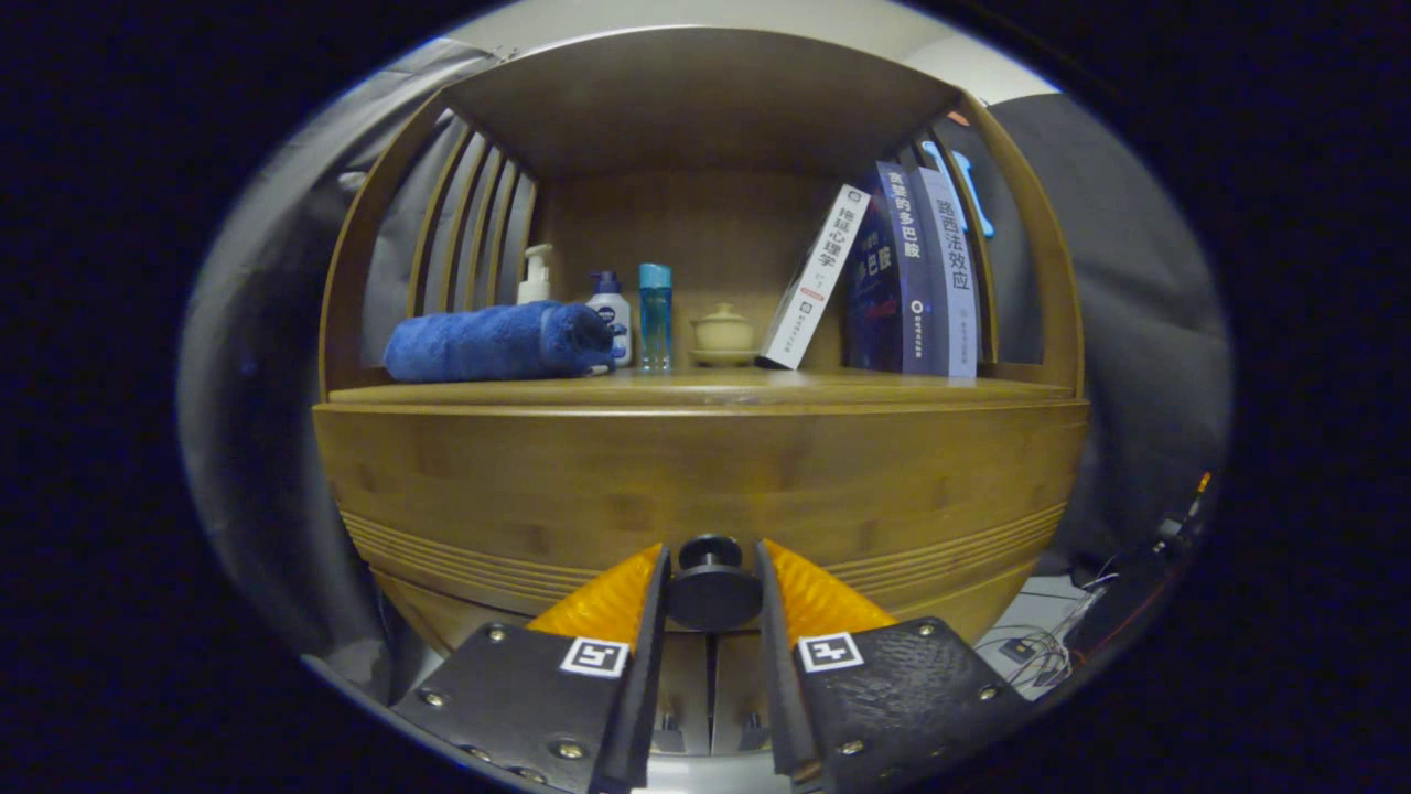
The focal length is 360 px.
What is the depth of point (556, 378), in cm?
21.8
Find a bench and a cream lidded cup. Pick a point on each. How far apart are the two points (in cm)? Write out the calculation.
Bench: at (771, 387), depth ~ 14.8 cm
Cream lidded cup: at (722, 330), depth ~ 38.9 cm
Offset across the image ~ 9.3 cm
Depth offset = 38.9 - 14.8 = 24.1 cm
Straight-line distance = sqrt(offset across the image**2 + depth offset**2) = sqrt(9.3**2 + 24.1**2) = 25.8 cm
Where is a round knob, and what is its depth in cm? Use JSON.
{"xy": [711, 583], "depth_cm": 11.0}
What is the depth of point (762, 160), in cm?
41.3
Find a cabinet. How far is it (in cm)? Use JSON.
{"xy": [706, 475], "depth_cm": 14.0}
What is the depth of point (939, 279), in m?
0.27
